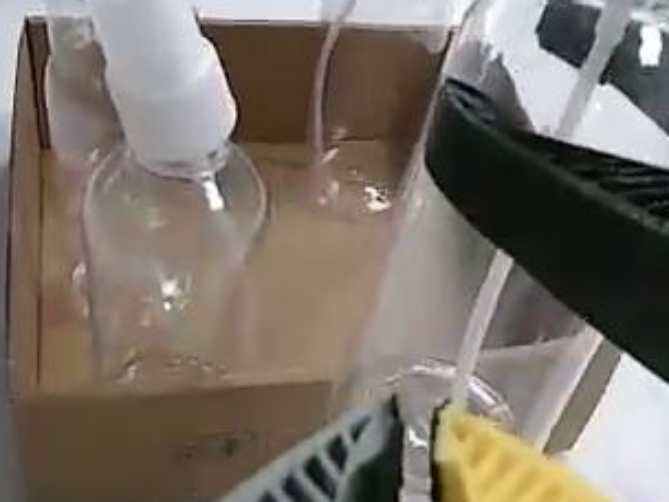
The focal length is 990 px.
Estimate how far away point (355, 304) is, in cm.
32.6
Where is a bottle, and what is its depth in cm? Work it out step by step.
Location: (174, 201)
Edge pixels: (100, 162), (249, 162)
Size in the image = 249 - 100 = 149 px
Real size: about 3.3 cm
Distance = focal length * real size / size in the image = 990 * 3.3 / 149 = 21.9 cm
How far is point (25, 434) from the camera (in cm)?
23.0
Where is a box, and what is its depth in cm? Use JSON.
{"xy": [100, 445], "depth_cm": 24.1}
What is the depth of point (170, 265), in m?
0.24
